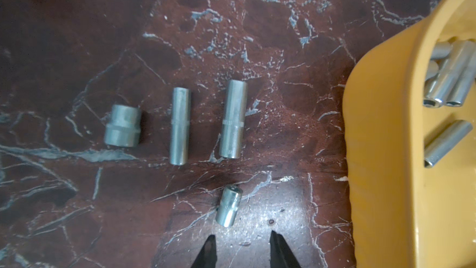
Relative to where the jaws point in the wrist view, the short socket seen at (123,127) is four centimetres up.
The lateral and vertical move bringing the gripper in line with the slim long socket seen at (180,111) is four centimetres left and five centimetres up.
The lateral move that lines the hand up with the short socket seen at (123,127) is seven centimetres left.
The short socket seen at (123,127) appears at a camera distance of eleven centimetres.
